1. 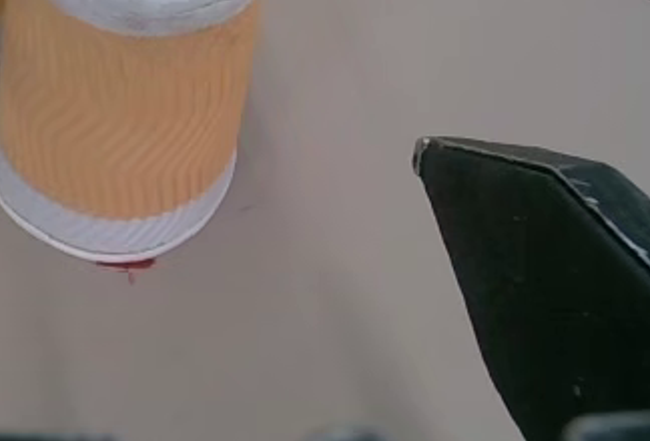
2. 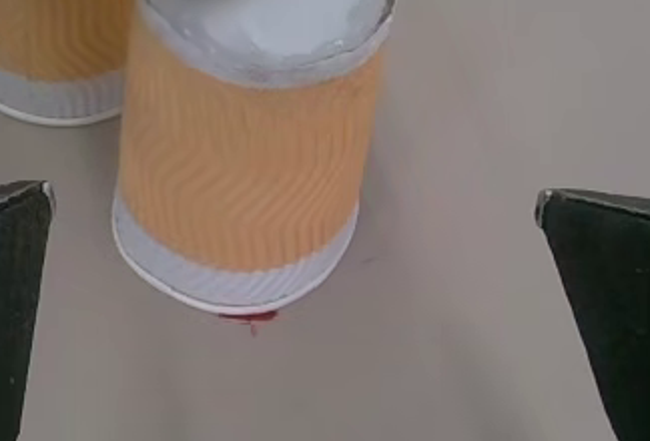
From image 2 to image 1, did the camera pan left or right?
right
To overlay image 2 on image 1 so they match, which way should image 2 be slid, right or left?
left
